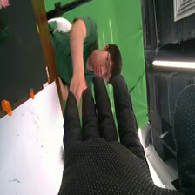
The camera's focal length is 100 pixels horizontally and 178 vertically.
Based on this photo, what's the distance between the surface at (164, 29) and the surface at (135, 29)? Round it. 1.5 m
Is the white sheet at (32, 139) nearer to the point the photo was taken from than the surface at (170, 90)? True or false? true
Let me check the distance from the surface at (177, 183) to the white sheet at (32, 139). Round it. 3.3 m
